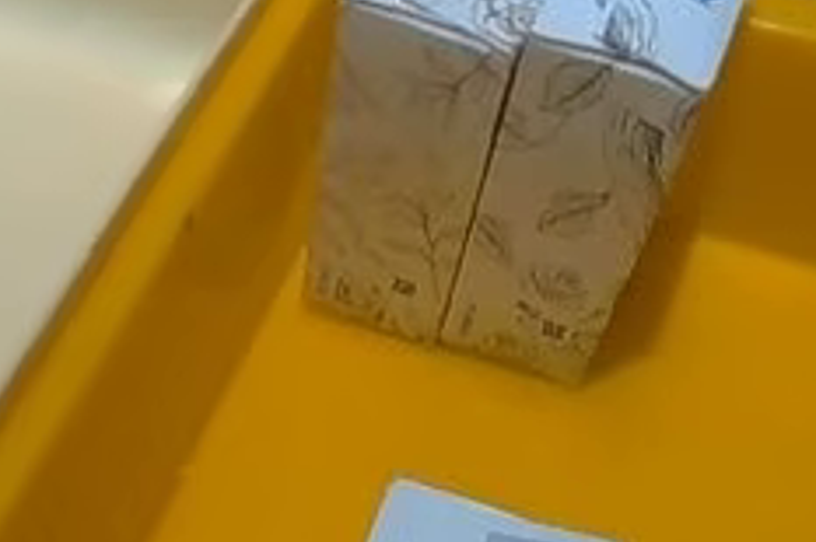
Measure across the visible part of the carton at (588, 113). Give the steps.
Actual size ≈ 3.4 cm
Opposite edges: (512, 83), (681, 151)
Size in pixels = √((681 − 512)² + (151 − 83)²) = 182 px
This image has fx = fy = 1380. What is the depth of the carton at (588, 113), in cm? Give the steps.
Distance = focal length × actual size / size in pixels = 1380 × 3.4 / 182 = 25.8 cm
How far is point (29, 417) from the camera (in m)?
0.244
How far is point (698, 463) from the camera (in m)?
0.318
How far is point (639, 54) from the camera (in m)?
0.247
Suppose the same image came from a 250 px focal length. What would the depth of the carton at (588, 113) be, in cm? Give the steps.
Distance = focal length × actual size / size in pixels = 250 × 3.4 / 182 = 4.7 cm
